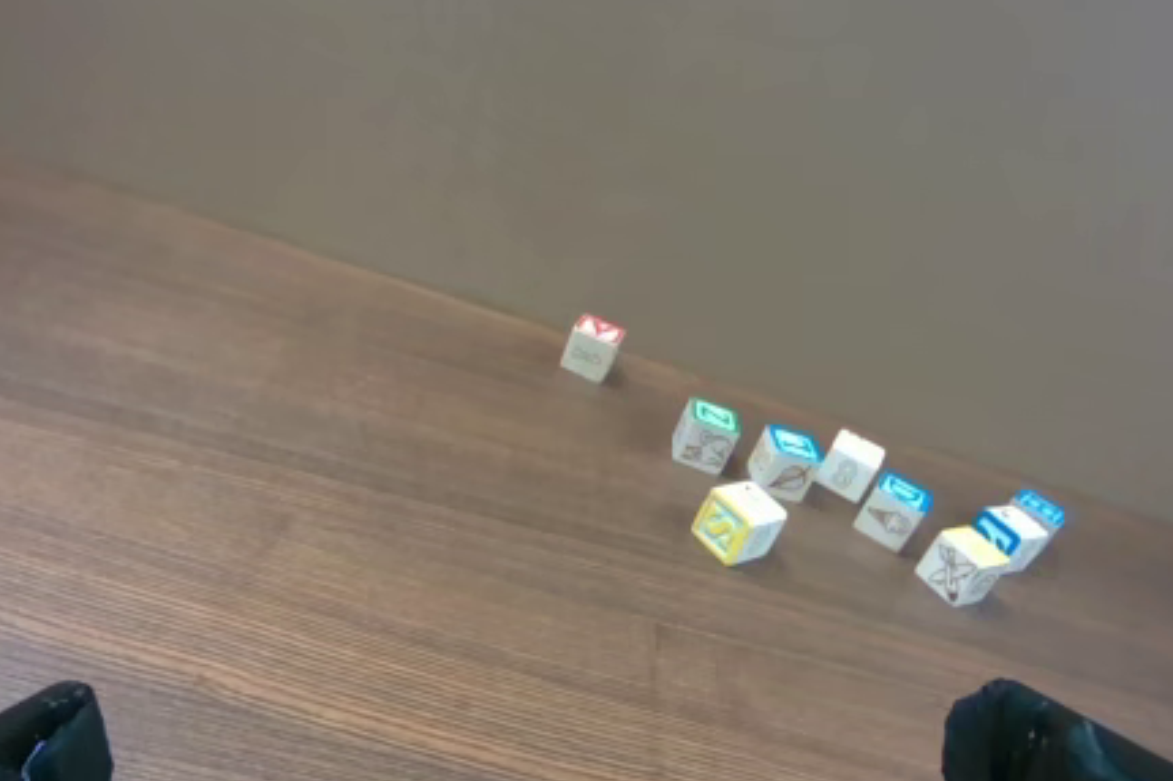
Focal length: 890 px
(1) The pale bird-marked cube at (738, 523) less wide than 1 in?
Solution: No.
